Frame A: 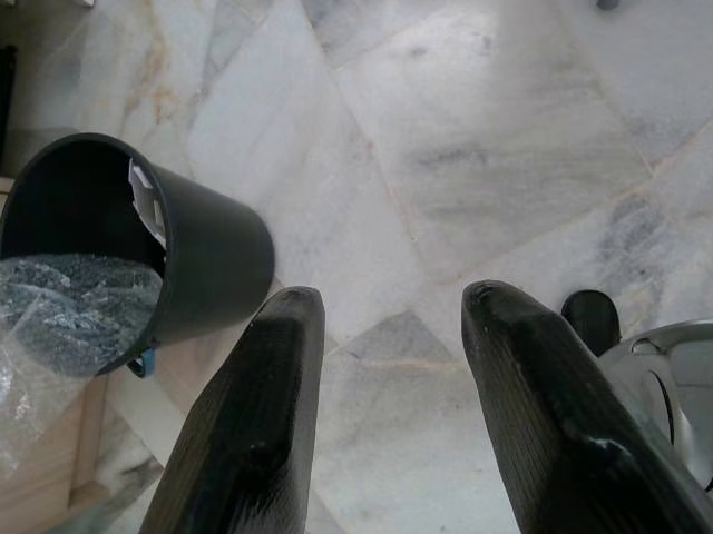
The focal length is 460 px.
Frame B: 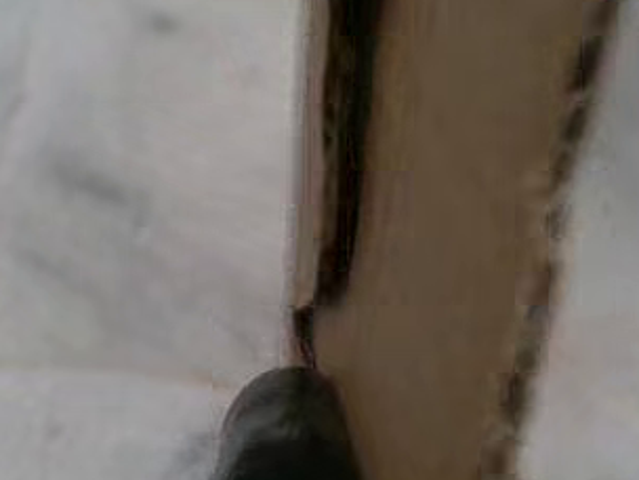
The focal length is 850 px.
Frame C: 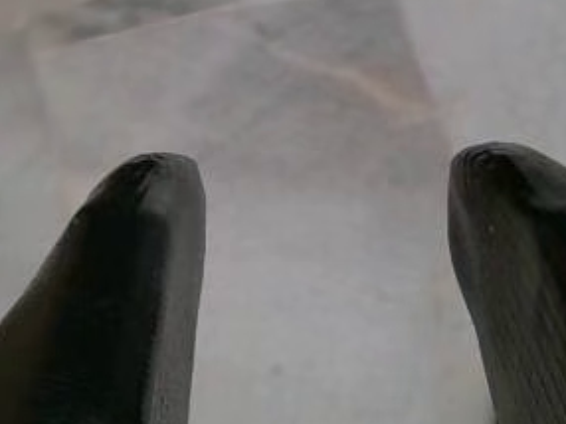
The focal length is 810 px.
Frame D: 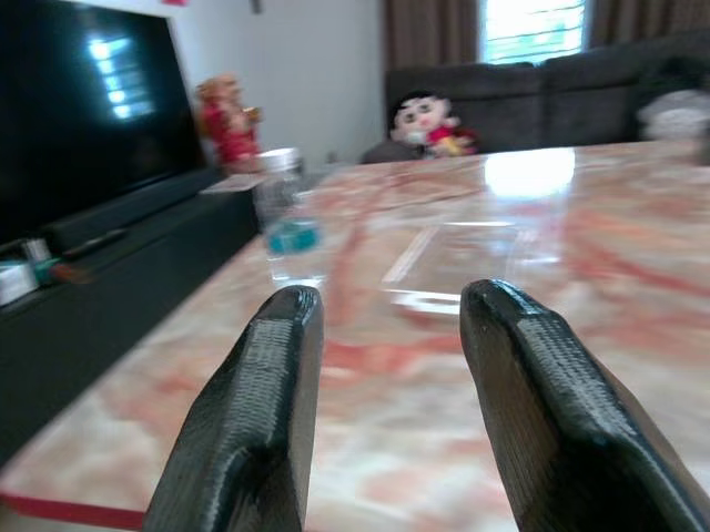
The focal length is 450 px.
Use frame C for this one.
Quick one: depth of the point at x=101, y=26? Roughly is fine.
706 millimetres
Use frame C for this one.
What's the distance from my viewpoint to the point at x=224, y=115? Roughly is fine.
678 millimetres
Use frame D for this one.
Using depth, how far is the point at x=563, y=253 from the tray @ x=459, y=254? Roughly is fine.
101 millimetres
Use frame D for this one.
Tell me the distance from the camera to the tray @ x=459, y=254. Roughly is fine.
476 millimetres
